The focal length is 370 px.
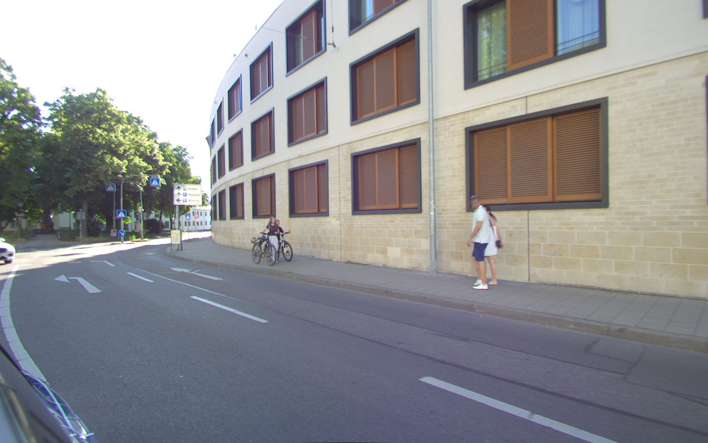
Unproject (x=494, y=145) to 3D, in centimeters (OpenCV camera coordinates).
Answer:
(354, -176, 893)

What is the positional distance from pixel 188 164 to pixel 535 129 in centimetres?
7218

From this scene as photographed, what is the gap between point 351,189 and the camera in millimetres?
12658

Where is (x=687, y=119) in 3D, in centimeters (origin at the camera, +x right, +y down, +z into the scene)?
(569, -164, 617)

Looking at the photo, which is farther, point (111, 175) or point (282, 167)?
point (111, 175)

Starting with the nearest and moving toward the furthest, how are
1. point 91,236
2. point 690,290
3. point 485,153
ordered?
point 690,290
point 485,153
point 91,236

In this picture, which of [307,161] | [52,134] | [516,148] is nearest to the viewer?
[516,148]

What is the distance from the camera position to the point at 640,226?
670cm

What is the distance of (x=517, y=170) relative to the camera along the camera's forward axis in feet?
27.9

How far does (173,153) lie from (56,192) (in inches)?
1203

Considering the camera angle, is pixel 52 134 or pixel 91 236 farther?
pixel 91 236

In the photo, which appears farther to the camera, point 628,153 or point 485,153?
point 485,153

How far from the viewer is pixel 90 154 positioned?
37079mm

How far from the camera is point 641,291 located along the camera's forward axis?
263 inches

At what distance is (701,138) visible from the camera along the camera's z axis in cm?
606

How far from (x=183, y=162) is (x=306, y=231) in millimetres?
61828

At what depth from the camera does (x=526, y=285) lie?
315 inches

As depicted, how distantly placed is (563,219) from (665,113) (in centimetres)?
241

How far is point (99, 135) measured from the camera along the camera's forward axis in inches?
1515

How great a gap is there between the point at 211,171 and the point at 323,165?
2157 cm

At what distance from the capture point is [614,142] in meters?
6.96

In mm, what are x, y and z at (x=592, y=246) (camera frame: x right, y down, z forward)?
(4823, 498, 7281)

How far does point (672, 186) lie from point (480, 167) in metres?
3.74
